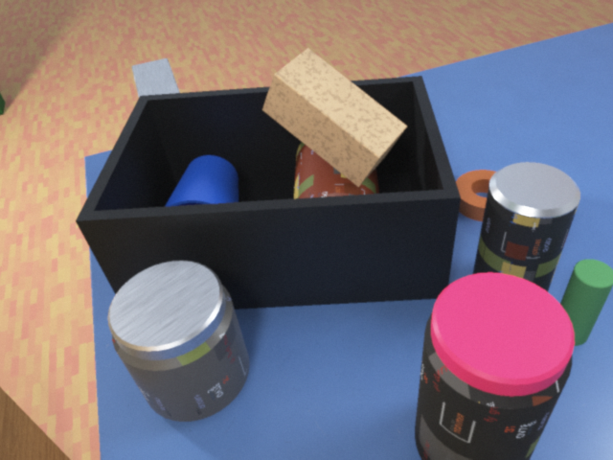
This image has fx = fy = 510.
<question>Would you say point (56, 220) or the cylinder near (587, 295) is farther from the camera?</question>
<answer>point (56, 220)</answer>
<question>Would you say the jar near (180, 339) or point (242, 173) is farther from the camera?</question>
<answer>point (242, 173)</answer>
<question>Would you say point (289, 163) or point (311, 217) is farther from the camera?</question>
<answer>point (289, 163)</answer>
<question>Would you say the can near (526, 221) or point (226, 142) is farther from the camera?</question>
<answer>point (226, 142)</answer>
